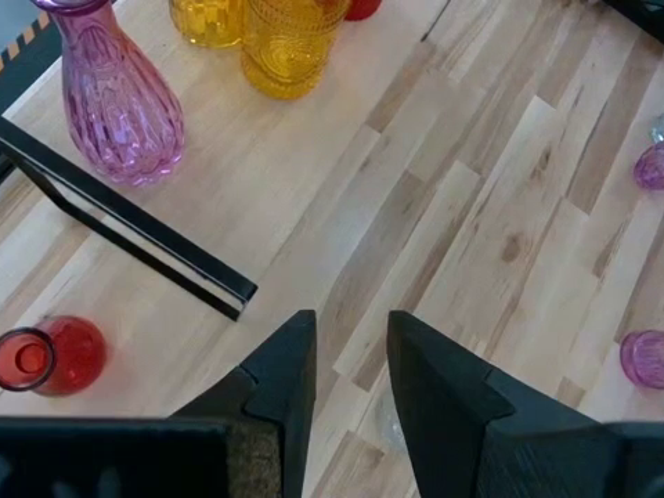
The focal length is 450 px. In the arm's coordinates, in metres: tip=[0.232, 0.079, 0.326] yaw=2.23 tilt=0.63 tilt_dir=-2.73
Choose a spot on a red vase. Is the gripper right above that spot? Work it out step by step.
Red vase: at (47, 357)
Spot straight below the gripper: (268, 360)
Error right in the picture ~ -0.160 m
Error up in the picture ~ 0.000 m
Picture right, in the arm's axes = (cos(yaw), sin(yaw)) = (cos(2.23), sin(2.23)) = (-0.612, 0.790)
Picture up, in the arm's axes = (-sin(yaw), cos(yaw)) = (-0.790, -0.612)
Move = error right * picture right + error up * picture up = -0.160 * (-0.612, 0.790) + 0.000 * (-0.790, -0.612) = (0.098, -0.126) m
Target = tip + move = (0.232, 0.079) + (0.098, -0.126) = (0.330, -0.047) m
Distance to move = sqrt(0.098**2 + (-0.126)**2) = 0.160 m
Lined up (within 0.02 m)? 0.160 >= 0.02, so no
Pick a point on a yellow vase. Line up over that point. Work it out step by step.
Yellow vase: at (291, 26)
Spot straight below the gripper: (268, 360)
Error right in the picture ~ -0.006 m, ignoring height (the point only appears right of the landing spot because of the viewpoint)
Error up in the picture ~ 0.182 m
Picture right, in the arm's axes = (cos(yaw), sin(yaw)) = (cos(2.23), sin(2.23)) = (-0.612, 0.790)
Picture up, in the arm's axes = (-sin(yaw), cos(yaw)) = (-0.790, -0.612)
Move = error right * picture right + error up * picture up = -0.006 * (-0.612, 0.790) + 0.182 * (-0.790, -0.612) = (-0.140, -0.116) m
Target = tip + move = (0.232, 0.079) + (-0.140, -0.116) = (0.092, -0.037) m
Distance to move = sqrt((-0.140)**2 + (-0.116)**2) = 0.182 m
Lined up before moving (within 0.02 m)? 0.182 >= 0.02, so no
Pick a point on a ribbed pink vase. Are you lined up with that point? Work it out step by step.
Ribbed pink vase: at (122, 103)
Spot straight below the gripper: (268, 360)
Error right in the picture ~ -0.094 m
Error up in the picture ~ 0.127 m
Picture right, in the arm's axes = (cos(yaw), sin(yaw)) = (cos(2.23), sin(2.23)) = (-0.612, 0.790)
Picture up, in the arm's axes = (-sin(yaw), cos(yaw)) = (-0.790, -0.612)
Move = error right * picture right + error up * picture up = -0.094 * (-0.612, 0.790) + 0.127 * (-0.790, -0.612) = (-0.043, -0.152) m
Target = tip + move = (0.232, 0.079) + (-0.043, -0.152) = (0.189, -0.073) m
Distance to move = sqrt((-0.043)**2 + (-0.152)**2) = 0.158 m
Lined up (within 0.02 m)? 0.158 >= 0.02, so no
